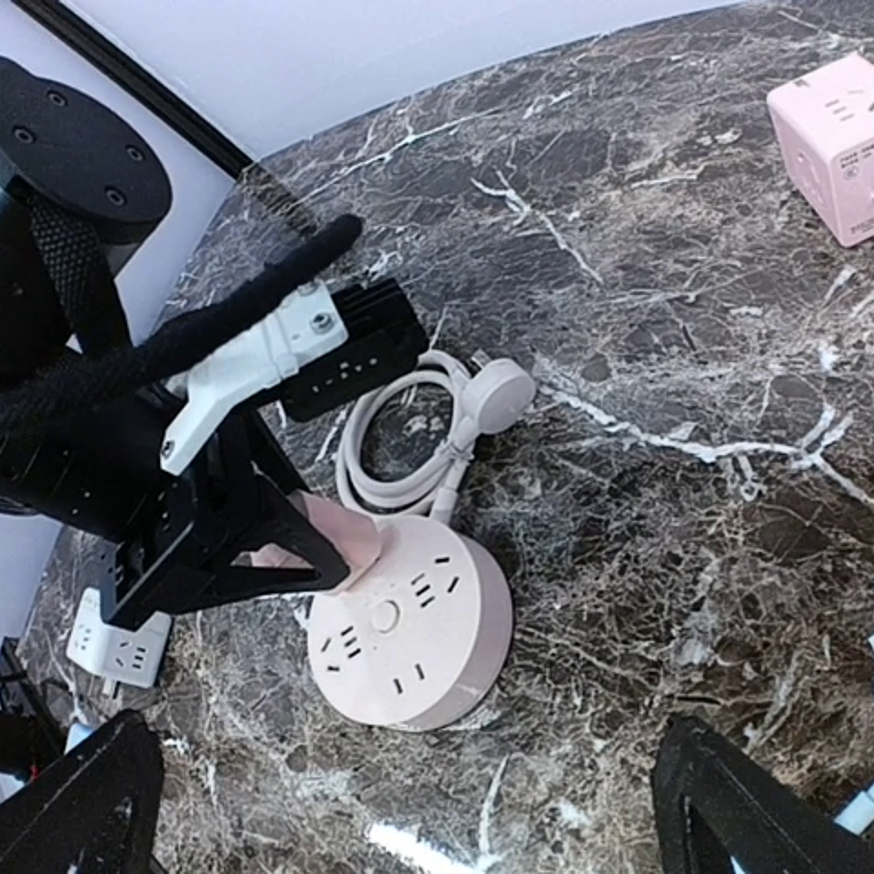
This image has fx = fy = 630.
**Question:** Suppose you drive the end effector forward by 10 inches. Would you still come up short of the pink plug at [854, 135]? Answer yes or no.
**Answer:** No.

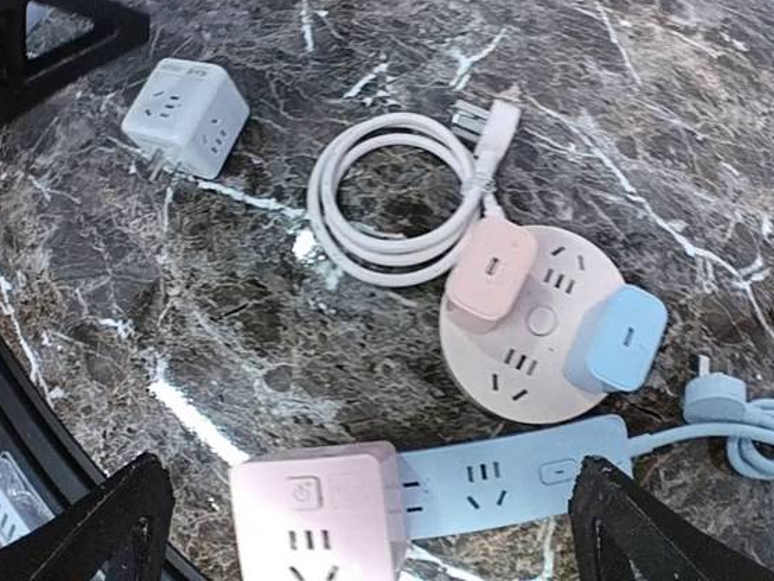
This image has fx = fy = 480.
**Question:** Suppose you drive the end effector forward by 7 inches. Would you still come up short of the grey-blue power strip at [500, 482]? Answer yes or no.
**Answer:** No.

